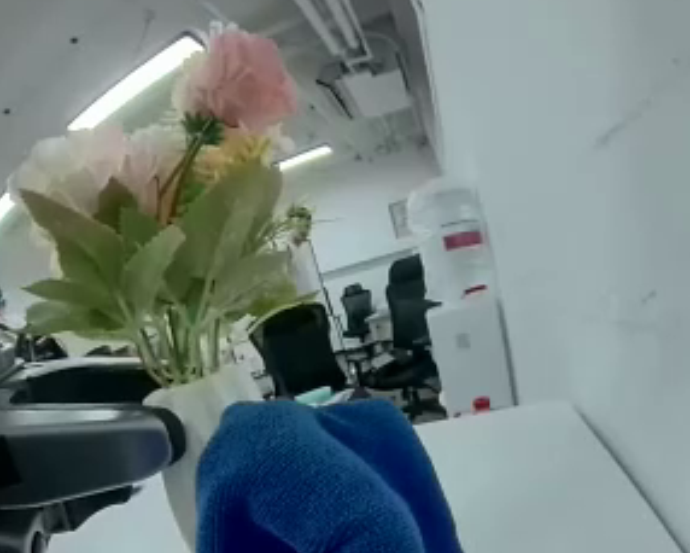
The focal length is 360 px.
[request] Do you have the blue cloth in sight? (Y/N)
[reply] Y.
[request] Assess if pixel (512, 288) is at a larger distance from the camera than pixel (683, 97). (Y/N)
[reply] Y.
